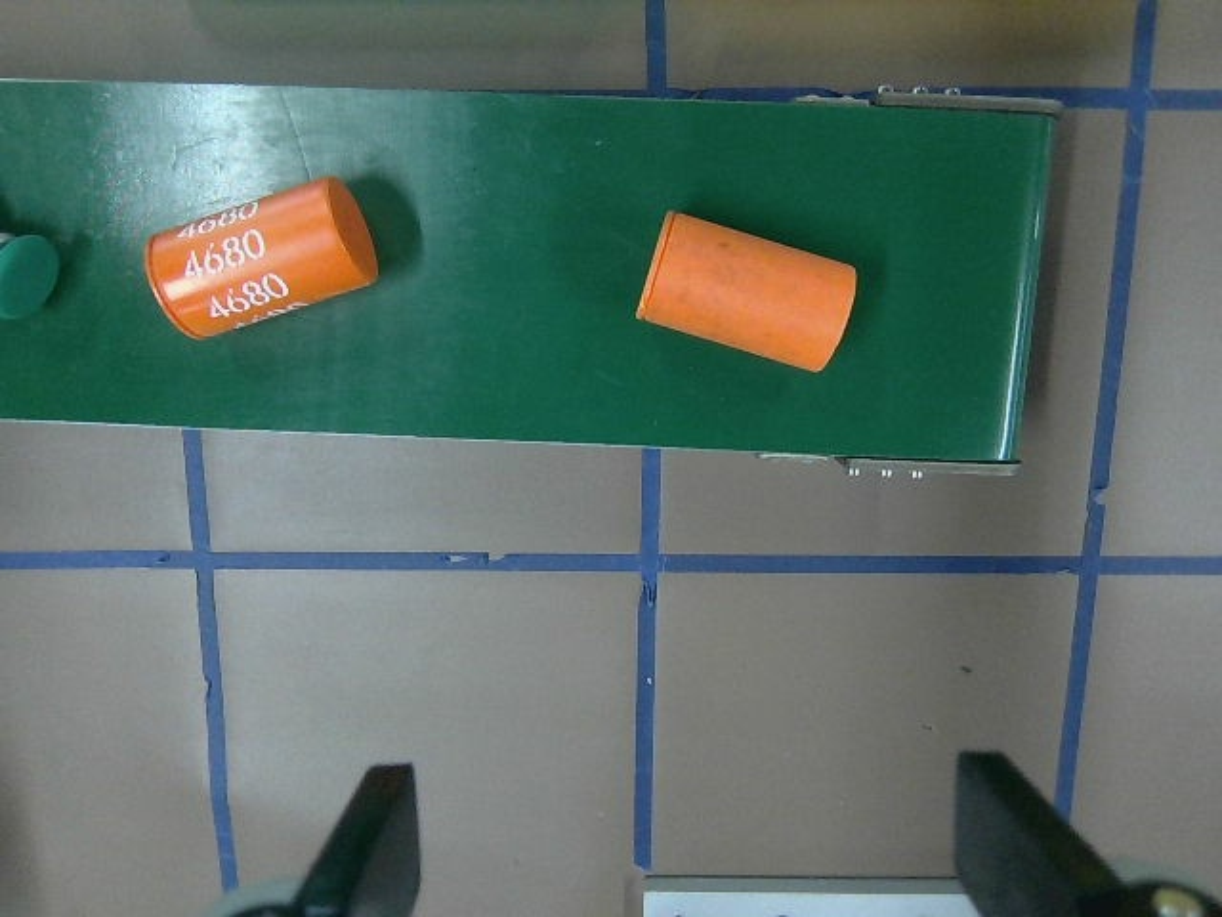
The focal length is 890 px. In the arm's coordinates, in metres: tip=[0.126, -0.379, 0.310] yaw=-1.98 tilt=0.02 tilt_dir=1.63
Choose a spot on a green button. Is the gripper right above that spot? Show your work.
Green button: at (27, 256)
Going straight down, the gripper lands at: (651, 494)
Offset right in the picture ≈ -0.269 m
Offset up in the picture ≈ 0.123 m
Picture right, in the arm's axes = (cos(yaw), sin(yaw)) = (cos(-1.98), sin(-1.98)) = (-0.398, -0.917)
Picture up, in the arm's axes = (-sin(yaw), cos(yaw)) = (0.917, -0.398)
Move = offset right × picture right + offset up × picture up = -0.269 × (-0.398, -0.917) + 0.123 × (0.917, -0.398) = (0.220, 0.198) m
Goal = tip + move = (0.126, -0.379) + (0.220, 0.198) = (0.346, -0.181) m
Distance to move = √(0.220² + 0.198²) = 0.296 m
Lined up (within 0.02 m)? 0.296 ≥ 0.02, so no
